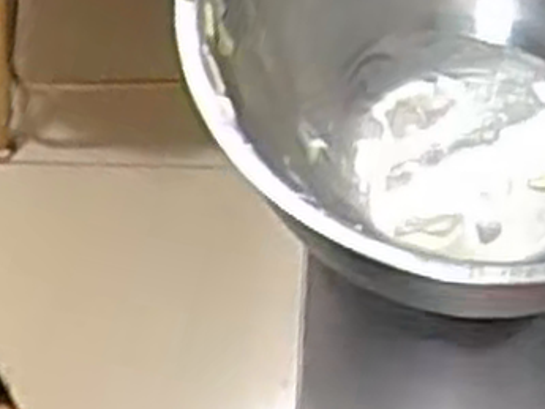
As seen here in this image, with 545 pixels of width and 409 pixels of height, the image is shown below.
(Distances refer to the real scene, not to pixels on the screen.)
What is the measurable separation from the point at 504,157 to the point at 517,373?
9.2 centimetres

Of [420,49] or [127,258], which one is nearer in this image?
[420,49]

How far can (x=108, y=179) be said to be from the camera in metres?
1.48

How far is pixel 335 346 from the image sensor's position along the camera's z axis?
537 millimetres

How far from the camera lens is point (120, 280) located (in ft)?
5.04

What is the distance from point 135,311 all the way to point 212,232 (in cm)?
15.5

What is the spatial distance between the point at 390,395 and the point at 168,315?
100.1 centimetres

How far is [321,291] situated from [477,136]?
0.311ft

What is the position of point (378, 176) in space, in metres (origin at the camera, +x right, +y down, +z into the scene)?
(0.045, -0.012, 0.520)

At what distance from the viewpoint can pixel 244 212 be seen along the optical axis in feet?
4.69

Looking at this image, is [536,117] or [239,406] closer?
[536,117]

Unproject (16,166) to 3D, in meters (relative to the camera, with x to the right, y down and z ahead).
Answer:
(-0.305, -0.046, 1.516)

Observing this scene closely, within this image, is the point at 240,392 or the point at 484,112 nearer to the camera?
the point at 484,112

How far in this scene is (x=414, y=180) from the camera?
1.708ft

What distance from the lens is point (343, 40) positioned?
1.691 feet

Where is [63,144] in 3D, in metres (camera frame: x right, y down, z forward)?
(-0.244, -0.071, 1.482)

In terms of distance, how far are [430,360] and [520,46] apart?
0.14 meters

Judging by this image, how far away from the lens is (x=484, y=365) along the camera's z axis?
0.52m

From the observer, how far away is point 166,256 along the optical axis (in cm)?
150.1

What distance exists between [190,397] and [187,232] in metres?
0.21

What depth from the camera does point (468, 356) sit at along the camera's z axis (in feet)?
1.70
